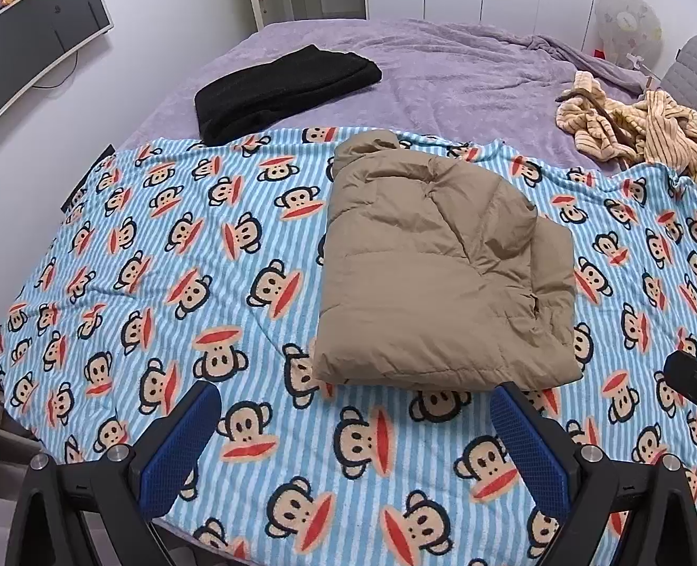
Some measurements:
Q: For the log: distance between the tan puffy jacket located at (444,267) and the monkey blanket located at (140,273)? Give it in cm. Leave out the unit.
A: 47.3
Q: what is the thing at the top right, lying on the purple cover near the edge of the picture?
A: it's a crumpled, striped piece of soft yellowish-beige fabric, maybe a garment.
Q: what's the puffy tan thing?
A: it looks like a folded padded jacket.
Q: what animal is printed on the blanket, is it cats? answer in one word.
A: monkeys
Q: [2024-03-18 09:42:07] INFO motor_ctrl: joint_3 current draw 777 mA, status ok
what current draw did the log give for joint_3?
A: the log gives a current draw of 777 mA for joint_3.
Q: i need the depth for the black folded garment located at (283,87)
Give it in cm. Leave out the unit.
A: 65.6
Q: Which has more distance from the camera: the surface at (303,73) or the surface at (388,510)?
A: surface at (303,73)
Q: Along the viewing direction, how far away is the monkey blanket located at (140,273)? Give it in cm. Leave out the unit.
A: 46.9
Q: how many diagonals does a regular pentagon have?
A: a regular pentagon has five diagonals.
